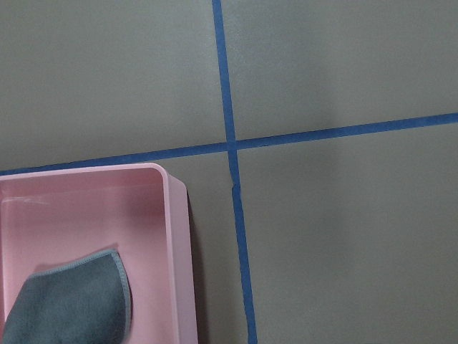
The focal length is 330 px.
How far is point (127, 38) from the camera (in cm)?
39.0
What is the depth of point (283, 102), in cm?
36.6
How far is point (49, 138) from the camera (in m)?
0.390
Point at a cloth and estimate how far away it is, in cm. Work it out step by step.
Position in the image: (71, 305)
Opposite edges: (18, 296), (130, 296)
Size in the image = 130 - 18 = 112 px
Physical size ~ 11.7 cm
Depth = focal length * physical size / size in the image = 330 * 11.7 / 112 = 34.5 cm
